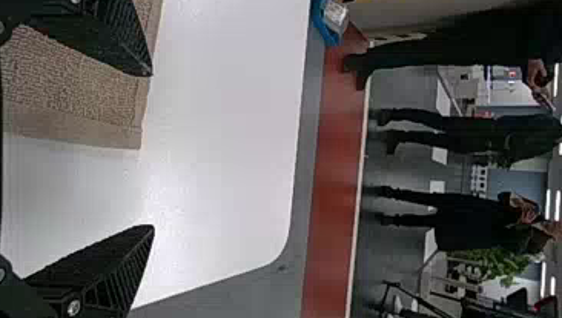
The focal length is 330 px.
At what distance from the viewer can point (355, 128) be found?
2.789 meters

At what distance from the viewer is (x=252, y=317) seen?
1.745 meters

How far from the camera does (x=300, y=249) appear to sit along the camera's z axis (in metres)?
2.121

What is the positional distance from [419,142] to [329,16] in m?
2.007

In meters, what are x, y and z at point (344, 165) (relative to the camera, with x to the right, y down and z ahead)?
(0.504, 0.047, 2.652)

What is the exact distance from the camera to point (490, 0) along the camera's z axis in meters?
2.046

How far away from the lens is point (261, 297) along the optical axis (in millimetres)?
1804

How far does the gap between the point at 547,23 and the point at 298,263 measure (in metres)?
2.061

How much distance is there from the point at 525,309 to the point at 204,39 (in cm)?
659.3

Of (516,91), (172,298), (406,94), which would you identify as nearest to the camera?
(172,298)

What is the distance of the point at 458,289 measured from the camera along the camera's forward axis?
6.461 m

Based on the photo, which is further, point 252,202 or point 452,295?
point 452,295

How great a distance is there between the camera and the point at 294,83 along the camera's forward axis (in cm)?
37.8

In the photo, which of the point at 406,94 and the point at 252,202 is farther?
the point at 406,94

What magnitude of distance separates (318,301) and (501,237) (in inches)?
67.05

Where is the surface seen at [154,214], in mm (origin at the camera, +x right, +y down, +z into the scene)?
(-91, 40, 240)

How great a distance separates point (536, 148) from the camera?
2.718m

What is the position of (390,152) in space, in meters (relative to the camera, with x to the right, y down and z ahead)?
(1.203, -0.069, 3.656)

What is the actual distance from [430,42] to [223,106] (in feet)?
7.916

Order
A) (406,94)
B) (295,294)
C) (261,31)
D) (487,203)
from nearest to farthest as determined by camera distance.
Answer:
1. (261,31)
2. (295,294)
3. (487,203)
4. (406,94)

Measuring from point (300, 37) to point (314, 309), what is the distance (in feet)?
7.571

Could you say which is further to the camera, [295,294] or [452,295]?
[452,295]

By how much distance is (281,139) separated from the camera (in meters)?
0.367
